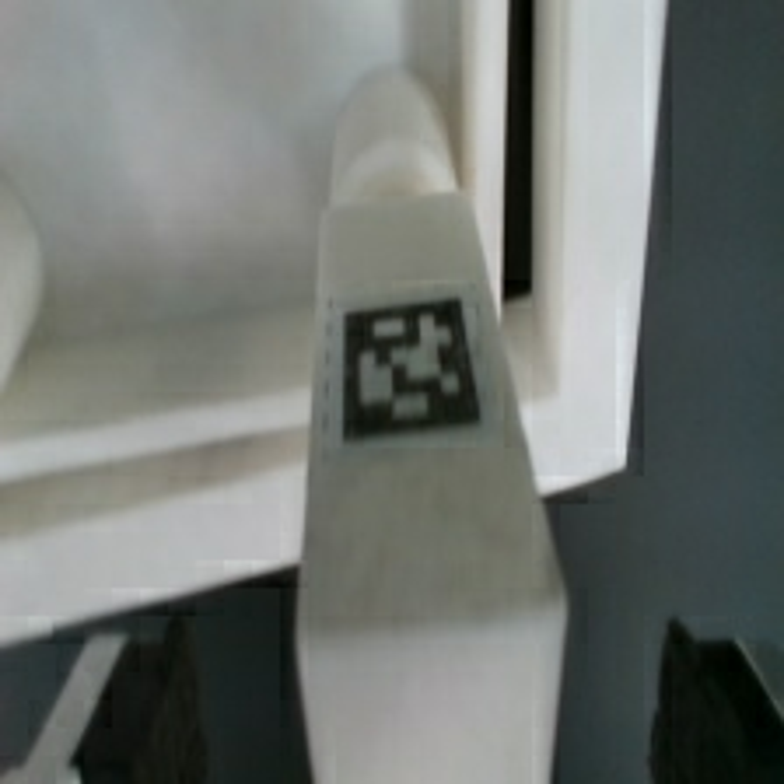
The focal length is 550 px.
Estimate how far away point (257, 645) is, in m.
0.215
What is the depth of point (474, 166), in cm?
13.6
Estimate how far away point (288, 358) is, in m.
0.155
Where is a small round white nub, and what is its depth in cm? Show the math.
Location: (393, 141)
Endpoints: (338, 139), (443, 129)
Apparent span = √((443 - 338)² + (139 - 129)²) = 105 px
Real span ≈ 2.6 cm
Depth = focal length · real span / apparent span = 550 · 2.6 / 105 = 13.6 cm
